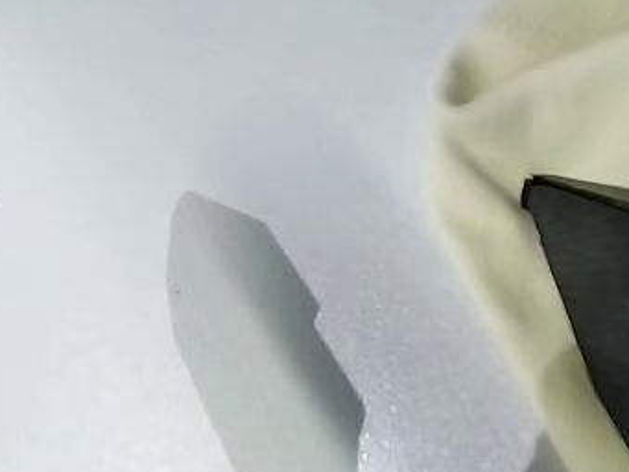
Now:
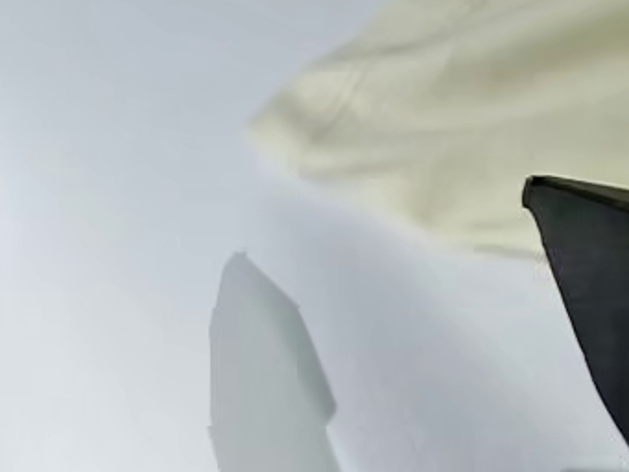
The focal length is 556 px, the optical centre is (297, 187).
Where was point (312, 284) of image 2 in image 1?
[212, 417]
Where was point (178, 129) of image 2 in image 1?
[67, 195]
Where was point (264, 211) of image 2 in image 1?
[160, 312]
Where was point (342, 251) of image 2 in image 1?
[247, 372]
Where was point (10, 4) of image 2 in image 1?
out of view
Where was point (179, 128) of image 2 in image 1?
[69, 192]
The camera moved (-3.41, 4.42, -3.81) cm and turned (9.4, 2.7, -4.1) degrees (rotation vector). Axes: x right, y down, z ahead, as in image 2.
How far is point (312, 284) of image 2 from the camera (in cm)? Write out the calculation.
Match in image 1: (212, 417)
Lens distortion: small
Corrected for the turn = (212, 417) rotated by (-9.4, -2.7, 4.1) degrees = (155, 527)
Parallax in y = 527 - 284 = 243 px
Pixels from centre = 527 - 187 = 340 px
Depth = (focal length * move down - pixels from centre * move ahead) / parallax = (556 * 4.42 - 340 * (-3.81)) / 243 = (2457.52 - (-1295.4)) / 243 = 3752.92 / 243 = 15.4 cm
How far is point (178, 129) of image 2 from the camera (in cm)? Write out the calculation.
Match in image 1: (67, 195)
Lens distortion: small
Corrected for the turn = (67, 195) rotated by (-9.4, -2.7, 4.1) degrees = (29, 270)
Parallax in x = 29 - 178 = -149 px
Pixels from centre = 29 - 297 = -268 px
Depth = (focal length * move right - pixels from centre * move ahead) / parallax = (556 * (-3.41) - (-268) * (-3.81)) / (-149) = (-1895.96 - 1021.08) / (-149) = -2917.04 / (-149) = 19.6 cm
